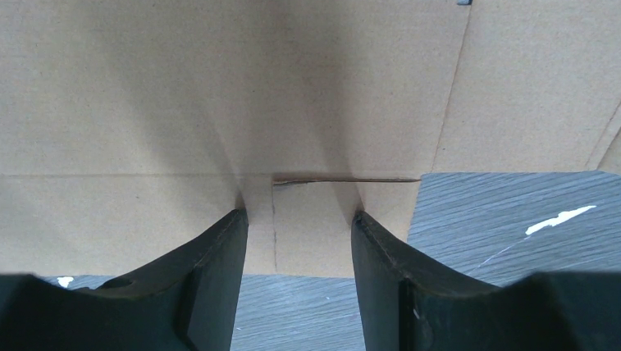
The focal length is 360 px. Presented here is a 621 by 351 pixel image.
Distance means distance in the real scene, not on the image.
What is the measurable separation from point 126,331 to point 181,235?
10.6cm

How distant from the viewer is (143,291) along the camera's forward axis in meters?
0.066

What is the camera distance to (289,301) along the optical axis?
184 mm

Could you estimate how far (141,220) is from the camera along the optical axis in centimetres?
14.7

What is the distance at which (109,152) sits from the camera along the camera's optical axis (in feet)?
0.420

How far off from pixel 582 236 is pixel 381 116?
4.55 inches

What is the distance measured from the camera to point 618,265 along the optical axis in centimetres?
17.3

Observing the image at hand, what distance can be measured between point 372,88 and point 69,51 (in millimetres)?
96

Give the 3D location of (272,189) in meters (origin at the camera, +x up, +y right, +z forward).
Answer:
(-0.006, -0.015, 0.140)

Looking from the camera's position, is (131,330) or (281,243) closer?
(131,330)

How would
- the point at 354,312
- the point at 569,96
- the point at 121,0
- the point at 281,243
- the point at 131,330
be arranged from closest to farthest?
the point at 131,330 < the point at 121,0 < the point at 569,96 < the point at 281,243 < the point at 354,312

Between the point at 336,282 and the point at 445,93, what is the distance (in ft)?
0.341

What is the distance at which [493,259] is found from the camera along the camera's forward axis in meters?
0.168

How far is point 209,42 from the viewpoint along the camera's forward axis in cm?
10.7

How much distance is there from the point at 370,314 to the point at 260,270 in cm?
7.6

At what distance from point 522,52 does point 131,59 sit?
12.2cm

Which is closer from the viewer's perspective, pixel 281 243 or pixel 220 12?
pixel 220 12

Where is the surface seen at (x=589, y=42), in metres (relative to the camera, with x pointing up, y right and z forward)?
(0.041, 0.086, 0.111)

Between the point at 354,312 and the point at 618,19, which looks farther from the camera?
the point at 354,312

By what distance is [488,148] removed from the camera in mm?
132

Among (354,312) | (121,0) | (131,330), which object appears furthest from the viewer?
(354,312)

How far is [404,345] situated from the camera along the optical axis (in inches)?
2.77

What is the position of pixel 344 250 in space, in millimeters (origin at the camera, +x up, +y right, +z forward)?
(-34, 16, 161)
